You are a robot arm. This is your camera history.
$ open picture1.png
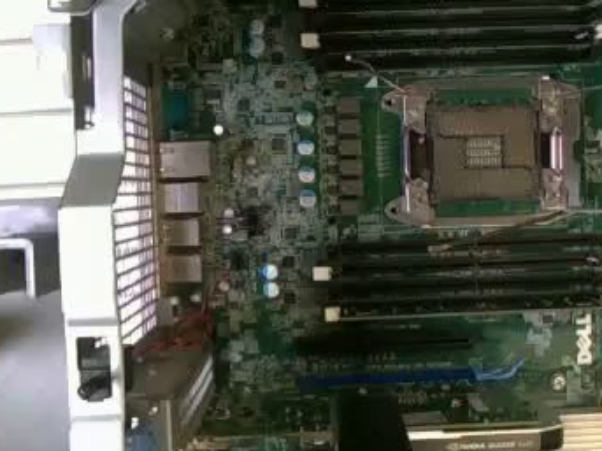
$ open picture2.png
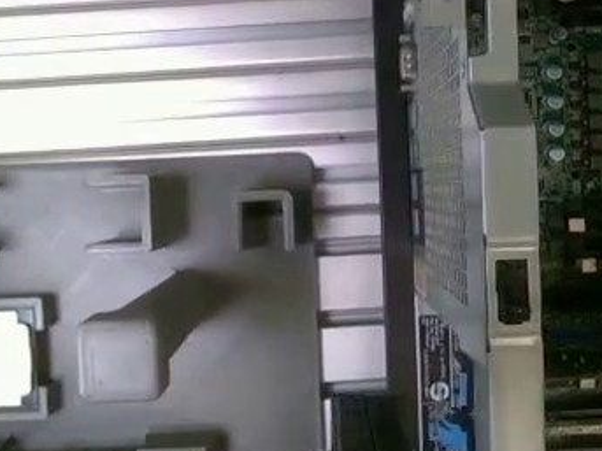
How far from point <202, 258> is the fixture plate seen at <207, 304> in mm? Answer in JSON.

{"value_mm": 25}

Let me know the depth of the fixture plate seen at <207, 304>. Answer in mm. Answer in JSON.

{"value_mm": 372}

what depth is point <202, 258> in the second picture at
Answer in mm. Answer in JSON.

{"value_mm": 371}

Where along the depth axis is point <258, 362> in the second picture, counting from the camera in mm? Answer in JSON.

{"value_mm": 374}

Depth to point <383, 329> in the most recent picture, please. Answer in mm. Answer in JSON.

{"value_mm": 378}

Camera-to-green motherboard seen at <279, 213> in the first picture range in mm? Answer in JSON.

{"value_mm": 361}

